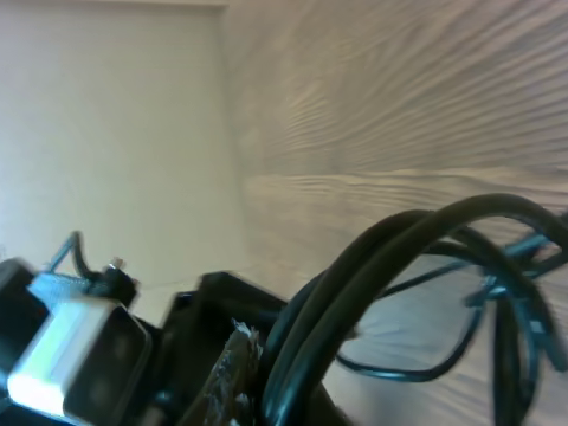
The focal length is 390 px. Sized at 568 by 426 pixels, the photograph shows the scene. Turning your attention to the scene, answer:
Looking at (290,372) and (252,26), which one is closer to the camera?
(290,372)

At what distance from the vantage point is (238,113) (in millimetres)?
857

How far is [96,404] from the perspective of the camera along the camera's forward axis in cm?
14.5

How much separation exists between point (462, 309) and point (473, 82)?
178mm

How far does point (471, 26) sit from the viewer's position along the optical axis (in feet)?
0.88

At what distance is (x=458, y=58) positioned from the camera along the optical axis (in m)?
0.28

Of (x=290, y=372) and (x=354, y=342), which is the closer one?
(x=290, y=372)

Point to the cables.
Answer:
(433, 237)

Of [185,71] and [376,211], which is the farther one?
[185,71]

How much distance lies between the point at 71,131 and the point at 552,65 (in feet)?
2.78

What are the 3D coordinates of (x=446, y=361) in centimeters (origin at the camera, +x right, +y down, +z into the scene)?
(13.8, 12.6, 32.9)

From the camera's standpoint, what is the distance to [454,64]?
0.29m

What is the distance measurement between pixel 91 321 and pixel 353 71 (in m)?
0.36

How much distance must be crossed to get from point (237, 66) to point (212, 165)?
0.764 ft

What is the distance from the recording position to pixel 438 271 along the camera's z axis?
1.106 feet

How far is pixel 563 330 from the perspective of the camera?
241 mm

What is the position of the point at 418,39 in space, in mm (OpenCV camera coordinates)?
(111, -143, 317)

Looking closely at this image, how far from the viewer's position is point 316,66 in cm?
48.6
